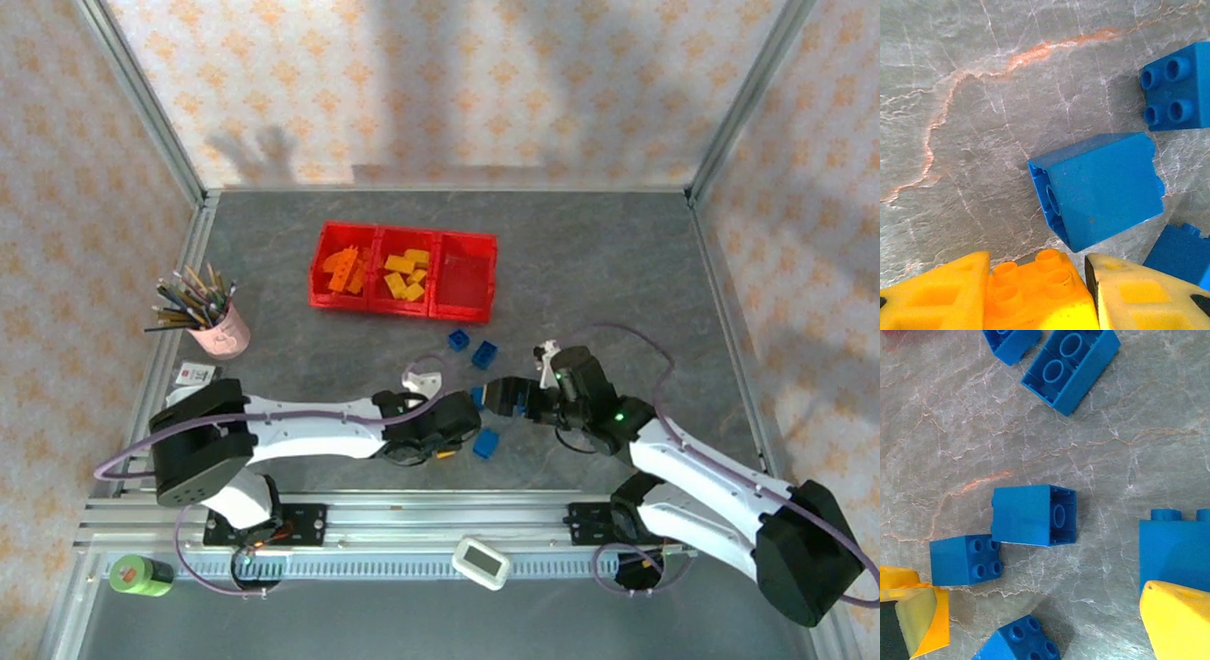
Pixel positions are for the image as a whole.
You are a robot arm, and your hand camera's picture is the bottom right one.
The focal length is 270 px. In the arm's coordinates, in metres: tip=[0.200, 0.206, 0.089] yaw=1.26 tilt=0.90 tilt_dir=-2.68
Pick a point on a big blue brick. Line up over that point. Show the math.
Big blue brick: at (1181, 540)
Where the gripper would land: (1094, 570)
Offset right in the picture ≈ 0.047 m
Offset up in the picture ≈ 0.018 m
Picture right, in the arm's axes = (cos(yaw), sin(yaw)) = (cos(1.26), sin(1.26)) = (0.306, 0.952)
Picture up, in the arm's axes = (-sin(yaw), cos(yaw)) = (-0.952, 0.306)
Move = offset right × picture right + offset up × picture up = 0.047 × (0.306, 0.952) + 0.018 × (-0.952, 0.306) = (-0.003, 0.050) m
Goal = tip + move = (0.200, 0.206) + (-0.003, 0.050) = (0.197, 0.256) m
Length of the move = √((-0.003)² + 0.050²) = 0.050 m
Already lined up (within 0.02 m)? 0.050 ≥ 0.02, so no
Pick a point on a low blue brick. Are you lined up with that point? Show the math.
Low blue brick: at (1019, 642)
Where the gripper would land: (1094, 570)
Offset right in the picture ≈ -0.034 m
Offset up in the picture ≈ -0.040 m
Picture right, in the arm's axes = (cos(yaw), sin(yaw)) = (cos(1.26), sin(1.26)) = (0.306, 0.952)
Picture up, in the arm's axes = (-sin(yaw), cos(yaw)) = (-0.952, 0.306)
Move = offset right × picture right + offset up × picture up = -0.034 × (0.306, 0.952) + (-0.040) × (-0.952, 0.306) = (0.028, -0.045) m
Goal = tip + move = (0.200, 0.206) + (0.028, -0.045) = (0.228, 0.161) m
Length of the move = √(0.028² + (-0.045)²) = 0.053 m
Lined up (within 0.02 m)? 0.053 ≥ 0.02, so no
